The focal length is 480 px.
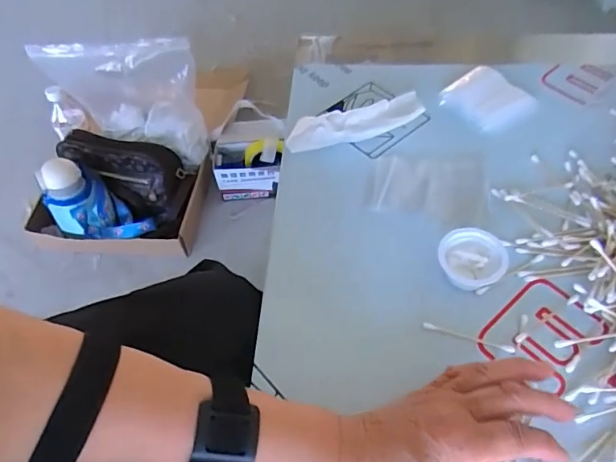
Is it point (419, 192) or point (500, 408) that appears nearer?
point (500, 408)

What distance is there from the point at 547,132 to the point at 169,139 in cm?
72.3

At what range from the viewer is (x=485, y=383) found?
0.311m

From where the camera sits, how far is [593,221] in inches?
16.98

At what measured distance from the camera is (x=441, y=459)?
0.273 meters

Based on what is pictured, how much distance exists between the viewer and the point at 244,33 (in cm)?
151.4

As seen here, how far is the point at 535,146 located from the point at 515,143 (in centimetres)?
2.0

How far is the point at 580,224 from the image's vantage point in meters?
0.433

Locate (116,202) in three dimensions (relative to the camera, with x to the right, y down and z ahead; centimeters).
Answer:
(-38.0, -5.7, 96.5)

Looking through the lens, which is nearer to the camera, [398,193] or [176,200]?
[398,193]

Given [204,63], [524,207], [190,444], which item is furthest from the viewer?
[204,63]

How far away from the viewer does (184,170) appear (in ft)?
3.297

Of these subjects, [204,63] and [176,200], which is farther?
[204,63]

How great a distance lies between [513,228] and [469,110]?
0.153 meters

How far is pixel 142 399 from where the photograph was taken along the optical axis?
26.3 centimetres

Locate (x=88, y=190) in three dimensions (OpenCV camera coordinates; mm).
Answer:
(-413, -77, 920)

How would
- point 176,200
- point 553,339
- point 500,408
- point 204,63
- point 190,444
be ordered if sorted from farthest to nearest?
point 204,63 > point 176,200 > point 553,339 > point 500,408 > point 190,444

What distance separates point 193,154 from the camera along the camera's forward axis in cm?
101.0

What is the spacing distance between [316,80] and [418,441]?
16.94 inches

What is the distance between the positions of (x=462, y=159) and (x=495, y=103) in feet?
0.293

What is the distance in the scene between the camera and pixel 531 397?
304mm

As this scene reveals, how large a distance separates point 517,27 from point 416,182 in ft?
4.533

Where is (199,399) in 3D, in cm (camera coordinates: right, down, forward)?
(-6.2, 9.7, 27.8)
